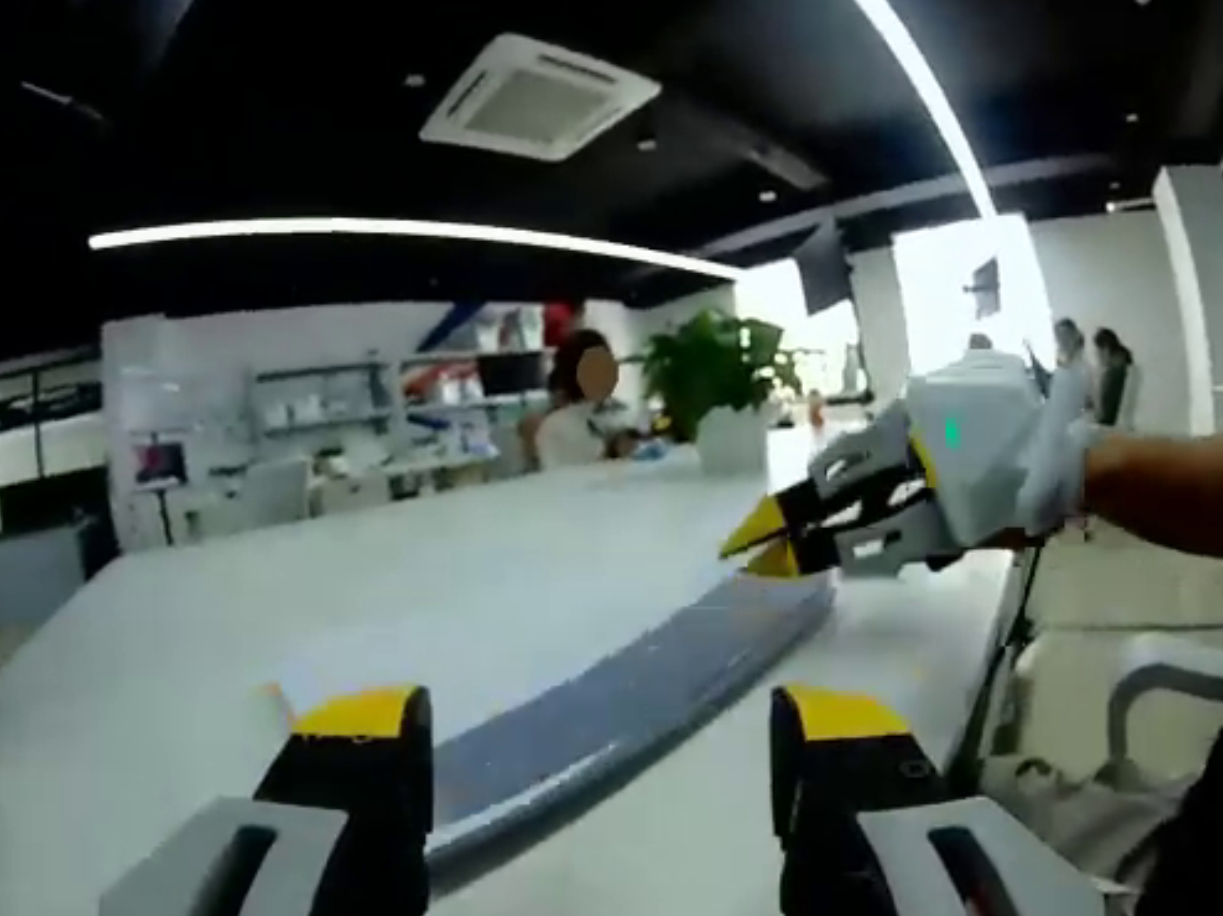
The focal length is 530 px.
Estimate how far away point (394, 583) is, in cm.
49.4
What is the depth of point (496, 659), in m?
0.27
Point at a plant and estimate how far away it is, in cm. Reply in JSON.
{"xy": [726, 362], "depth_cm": 92.1}
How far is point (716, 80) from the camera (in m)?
2.46
